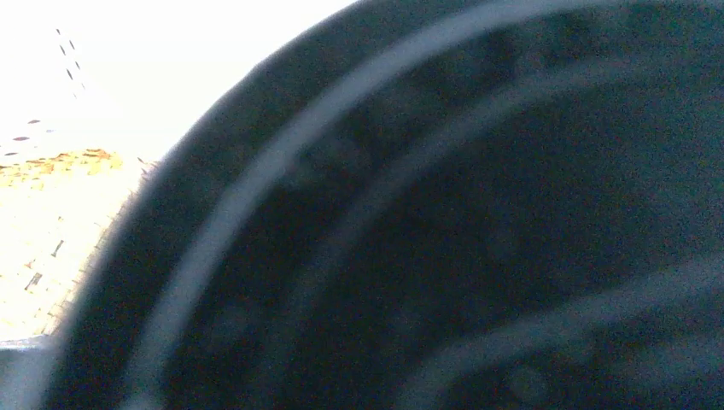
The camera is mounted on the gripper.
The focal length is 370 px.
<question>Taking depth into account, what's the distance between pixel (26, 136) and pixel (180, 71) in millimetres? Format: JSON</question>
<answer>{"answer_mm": 101}</answer>
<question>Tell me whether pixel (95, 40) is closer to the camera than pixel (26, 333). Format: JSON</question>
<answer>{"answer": false}</answer>
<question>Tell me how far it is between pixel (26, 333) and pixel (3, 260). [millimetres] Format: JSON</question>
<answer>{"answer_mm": 46}</answer>
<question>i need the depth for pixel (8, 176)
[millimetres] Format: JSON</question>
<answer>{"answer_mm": 198}</answer>
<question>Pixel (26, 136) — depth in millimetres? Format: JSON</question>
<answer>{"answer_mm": 197}</answer>
